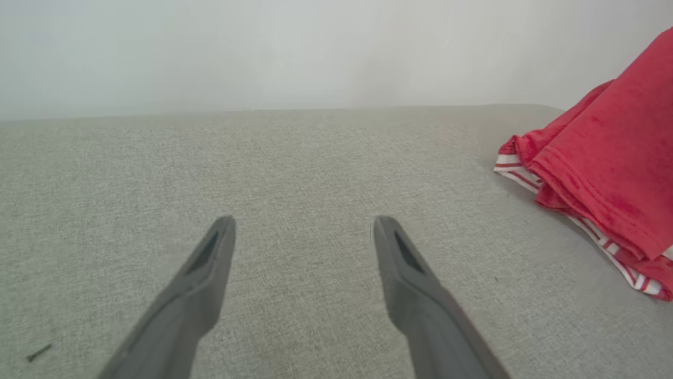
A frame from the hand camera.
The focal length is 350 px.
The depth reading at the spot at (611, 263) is 29 centimeters.
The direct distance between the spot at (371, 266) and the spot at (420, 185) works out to 11 centimeters.
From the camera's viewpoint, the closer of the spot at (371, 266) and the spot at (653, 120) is the spot at (371, 266).
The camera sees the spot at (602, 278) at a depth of 27 centimeters.
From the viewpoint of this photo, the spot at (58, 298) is 15 centimeters away.
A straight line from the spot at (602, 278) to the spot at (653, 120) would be 13 centimeters long.
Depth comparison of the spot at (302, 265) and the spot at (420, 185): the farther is the spot at (420, 185).
